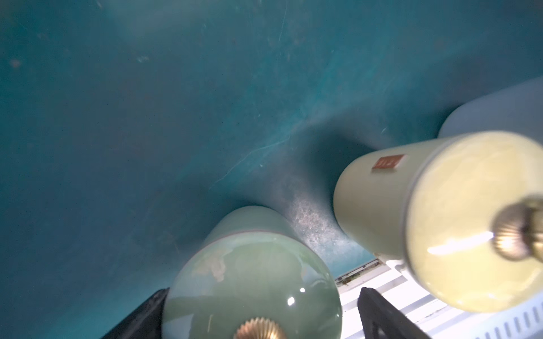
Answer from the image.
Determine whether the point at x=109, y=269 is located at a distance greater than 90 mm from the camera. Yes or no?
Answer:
Yes
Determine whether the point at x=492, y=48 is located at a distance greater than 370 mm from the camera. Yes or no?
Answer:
No
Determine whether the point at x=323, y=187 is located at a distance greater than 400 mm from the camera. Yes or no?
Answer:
No
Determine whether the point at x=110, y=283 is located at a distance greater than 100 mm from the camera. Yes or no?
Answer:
Yes
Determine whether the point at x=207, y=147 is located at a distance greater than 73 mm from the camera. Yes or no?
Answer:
Yes
